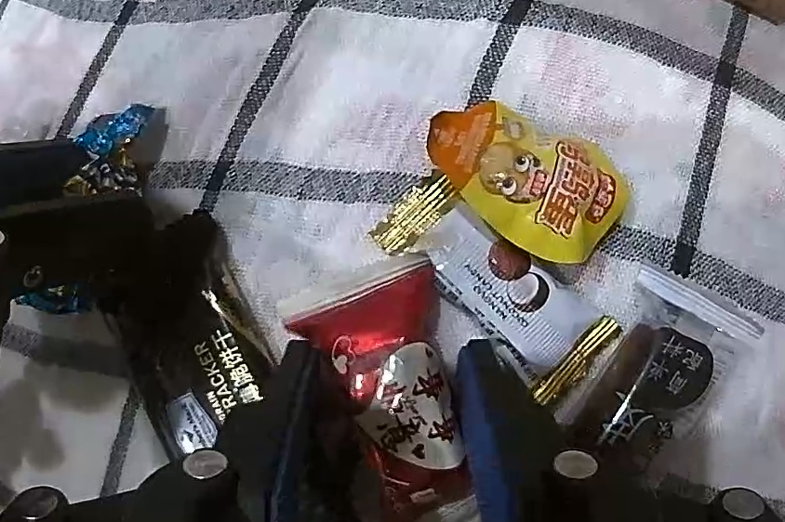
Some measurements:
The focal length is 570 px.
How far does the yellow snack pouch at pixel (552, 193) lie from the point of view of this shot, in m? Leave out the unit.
0.116
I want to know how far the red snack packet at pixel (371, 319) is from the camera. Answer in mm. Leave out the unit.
117
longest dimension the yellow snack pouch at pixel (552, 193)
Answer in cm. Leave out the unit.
4.6
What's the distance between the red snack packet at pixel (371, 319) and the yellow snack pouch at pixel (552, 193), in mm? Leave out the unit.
46
